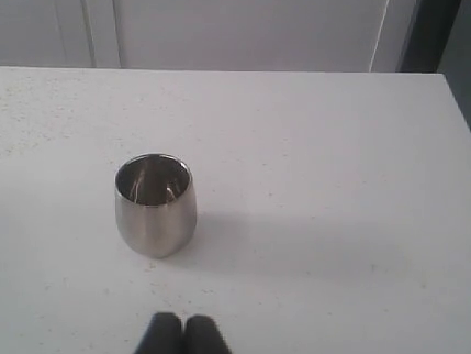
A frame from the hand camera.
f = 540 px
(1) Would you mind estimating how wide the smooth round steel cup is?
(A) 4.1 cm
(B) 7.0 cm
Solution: B
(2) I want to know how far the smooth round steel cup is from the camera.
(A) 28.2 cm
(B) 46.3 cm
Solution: B
